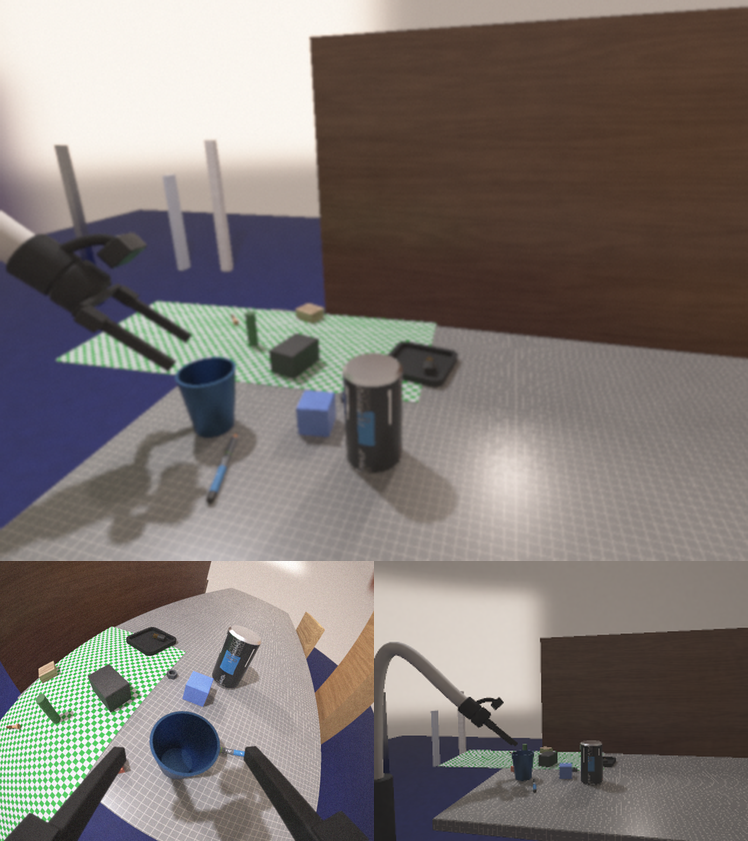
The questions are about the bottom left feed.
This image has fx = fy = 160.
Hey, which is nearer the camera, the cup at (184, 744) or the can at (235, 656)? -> cup
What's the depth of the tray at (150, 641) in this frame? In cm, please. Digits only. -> 39.1
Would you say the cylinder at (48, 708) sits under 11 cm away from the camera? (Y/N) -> N.
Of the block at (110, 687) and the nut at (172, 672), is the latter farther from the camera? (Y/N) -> Y.
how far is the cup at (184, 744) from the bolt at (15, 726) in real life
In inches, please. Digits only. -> 12.9
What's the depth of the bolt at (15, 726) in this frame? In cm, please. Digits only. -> 17.1
